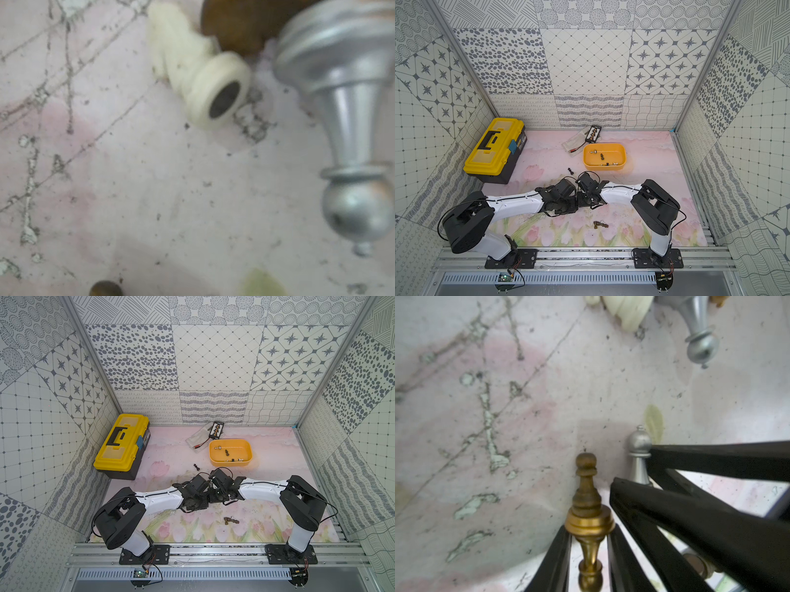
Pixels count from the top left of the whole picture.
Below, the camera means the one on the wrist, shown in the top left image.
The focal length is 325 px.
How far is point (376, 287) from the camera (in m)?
0.08
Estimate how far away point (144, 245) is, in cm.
10.2
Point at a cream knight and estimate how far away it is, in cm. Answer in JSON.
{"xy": [194, 62], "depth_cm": 7.5}
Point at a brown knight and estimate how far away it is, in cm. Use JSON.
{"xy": [257, 2], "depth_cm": 6.6}
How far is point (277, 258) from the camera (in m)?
0.09
